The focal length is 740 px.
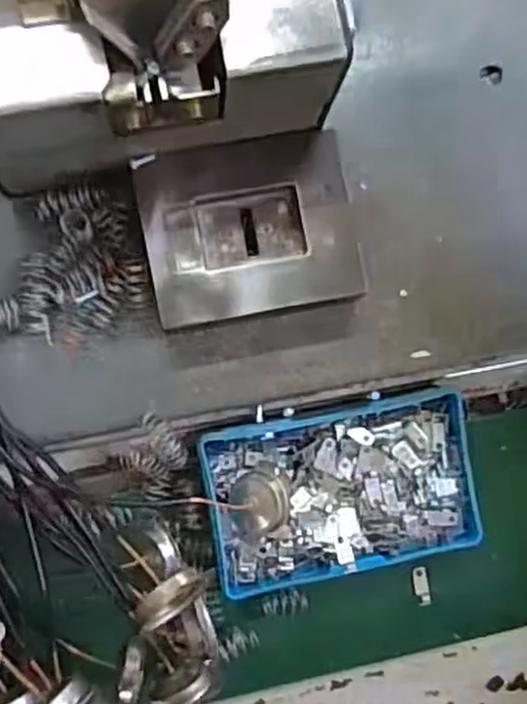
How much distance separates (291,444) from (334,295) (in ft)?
0.235

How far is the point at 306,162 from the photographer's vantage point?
28.9 cm

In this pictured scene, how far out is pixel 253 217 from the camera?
0.963 feet

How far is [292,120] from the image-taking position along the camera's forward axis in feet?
0.920

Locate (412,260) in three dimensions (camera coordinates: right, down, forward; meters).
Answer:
(0.063, -0.038, 0.314)

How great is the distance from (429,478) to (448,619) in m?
0.072

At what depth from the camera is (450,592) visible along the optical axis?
33.8cm

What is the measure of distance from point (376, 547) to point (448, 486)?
1.63 inches

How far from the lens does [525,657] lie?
0.341 metres

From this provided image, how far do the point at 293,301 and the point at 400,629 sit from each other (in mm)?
167

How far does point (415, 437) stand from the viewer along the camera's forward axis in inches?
12.79

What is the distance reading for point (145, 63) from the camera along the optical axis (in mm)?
230

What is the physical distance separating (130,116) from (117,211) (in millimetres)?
55

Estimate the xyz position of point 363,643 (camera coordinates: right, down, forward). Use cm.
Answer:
(4.7, 13.7, 34.1)

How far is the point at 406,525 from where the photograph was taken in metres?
0.319

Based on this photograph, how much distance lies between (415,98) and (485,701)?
0.899 ft

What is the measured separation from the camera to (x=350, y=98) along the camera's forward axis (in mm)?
316

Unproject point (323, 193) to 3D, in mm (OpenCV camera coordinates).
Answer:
(24, -61, 288)

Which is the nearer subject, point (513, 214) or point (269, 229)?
point (269, 229)

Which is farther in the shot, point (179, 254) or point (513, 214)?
point (513, 214)

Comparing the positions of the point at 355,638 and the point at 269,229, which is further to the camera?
the point at 355,638
